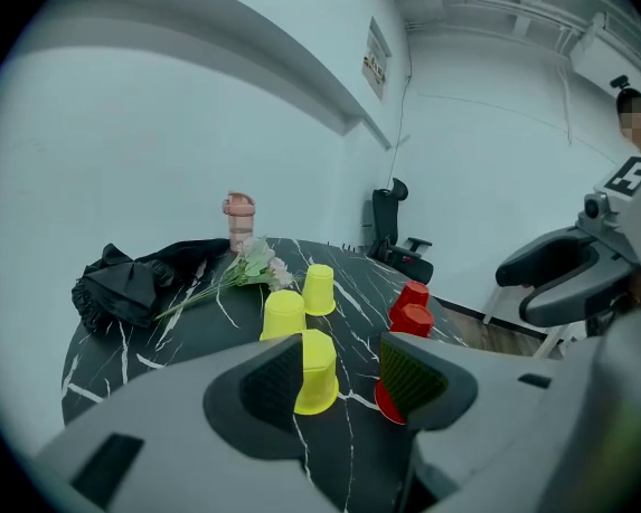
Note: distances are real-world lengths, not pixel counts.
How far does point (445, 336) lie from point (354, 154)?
1.10 meters

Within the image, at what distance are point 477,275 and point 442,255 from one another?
16.28 inches

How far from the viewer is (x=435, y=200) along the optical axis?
1.32 m

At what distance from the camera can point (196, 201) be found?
485 millimetres

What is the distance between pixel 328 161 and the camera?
953mm

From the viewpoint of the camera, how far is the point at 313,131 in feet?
2.54

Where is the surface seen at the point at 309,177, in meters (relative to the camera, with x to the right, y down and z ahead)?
(-0.067, -0.439, 0.880)

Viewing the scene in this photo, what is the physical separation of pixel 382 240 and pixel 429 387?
1.36 meters

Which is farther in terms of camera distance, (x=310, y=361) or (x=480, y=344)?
(x=480, y=344)

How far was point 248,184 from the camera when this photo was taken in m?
0.62

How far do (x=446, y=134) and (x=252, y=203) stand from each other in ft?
5.76

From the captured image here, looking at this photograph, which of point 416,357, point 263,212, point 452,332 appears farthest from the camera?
point 263,212

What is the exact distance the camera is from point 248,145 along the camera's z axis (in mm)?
554

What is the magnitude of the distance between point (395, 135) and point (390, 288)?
1.57m

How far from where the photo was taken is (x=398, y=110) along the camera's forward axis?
116.8 centimetres

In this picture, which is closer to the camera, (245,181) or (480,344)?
(245,181)

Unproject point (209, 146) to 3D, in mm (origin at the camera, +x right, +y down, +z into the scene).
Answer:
(-371, -353, 448)

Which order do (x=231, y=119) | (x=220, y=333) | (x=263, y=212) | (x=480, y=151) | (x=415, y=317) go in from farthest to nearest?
(x=480, y=151) → (x=263, y=212) → (x=231, y=119) → (x=220, y=333) → (x=415, y=317)

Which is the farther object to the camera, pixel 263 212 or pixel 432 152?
pixel 432 152

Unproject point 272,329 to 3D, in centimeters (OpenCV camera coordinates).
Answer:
(-6.0, 8.9, 19.8)

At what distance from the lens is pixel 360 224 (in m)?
1.42

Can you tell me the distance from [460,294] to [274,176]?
1.91 m

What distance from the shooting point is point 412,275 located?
1.16 meters
